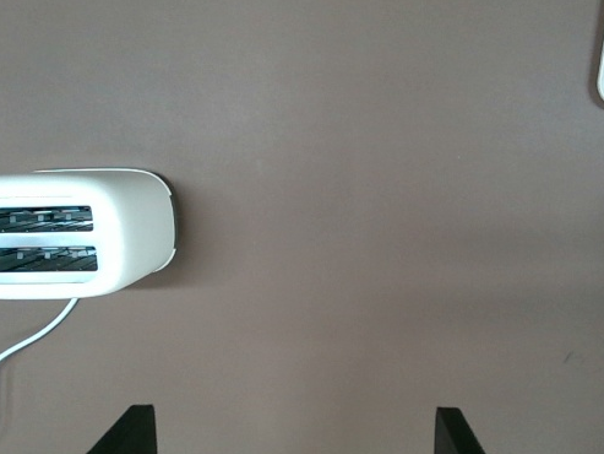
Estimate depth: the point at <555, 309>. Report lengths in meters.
0.621 m
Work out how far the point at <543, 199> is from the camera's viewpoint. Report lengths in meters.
0.604 m
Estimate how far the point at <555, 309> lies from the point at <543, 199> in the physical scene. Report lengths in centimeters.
15.2 cm
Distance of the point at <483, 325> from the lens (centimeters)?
63.1 cm
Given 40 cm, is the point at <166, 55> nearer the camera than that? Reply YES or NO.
NO
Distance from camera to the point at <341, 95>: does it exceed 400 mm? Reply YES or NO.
YES
